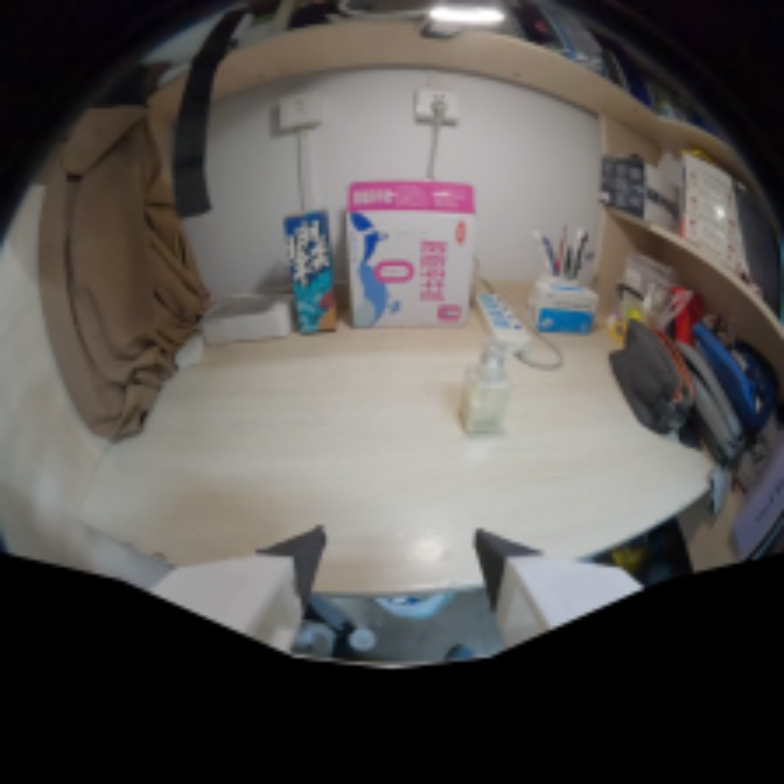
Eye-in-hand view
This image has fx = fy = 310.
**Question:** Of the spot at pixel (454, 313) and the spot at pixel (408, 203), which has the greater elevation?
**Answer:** It's the spot at pixel (408, 203).

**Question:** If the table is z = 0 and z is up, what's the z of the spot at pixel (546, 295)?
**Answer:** Its height is 0.08 m.

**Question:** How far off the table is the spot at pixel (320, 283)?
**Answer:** Its height is 0.10 m.

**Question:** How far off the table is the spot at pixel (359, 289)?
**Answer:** It's 0.08 m up.

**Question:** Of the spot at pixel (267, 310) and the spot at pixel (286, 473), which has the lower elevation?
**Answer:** It's the spot at pixel (286, 473).

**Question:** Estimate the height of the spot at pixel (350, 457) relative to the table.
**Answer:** It's 0.00 m up.

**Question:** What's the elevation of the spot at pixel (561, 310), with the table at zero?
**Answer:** Its height is 0.05 m.

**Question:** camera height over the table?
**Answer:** It's 0.28 m up.

